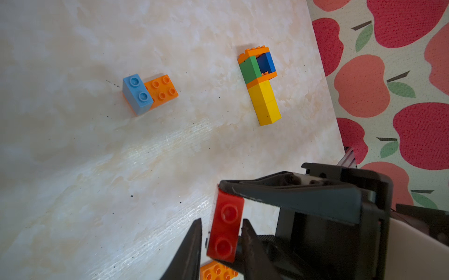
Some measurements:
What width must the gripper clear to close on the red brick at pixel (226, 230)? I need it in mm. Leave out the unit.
15
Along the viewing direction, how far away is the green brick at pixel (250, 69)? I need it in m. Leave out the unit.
0.299
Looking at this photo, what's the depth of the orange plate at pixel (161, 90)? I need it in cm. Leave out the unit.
21.7
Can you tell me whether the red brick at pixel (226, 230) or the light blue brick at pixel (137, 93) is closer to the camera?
red brick
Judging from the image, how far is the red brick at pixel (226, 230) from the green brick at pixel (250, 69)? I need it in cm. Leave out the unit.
27.8
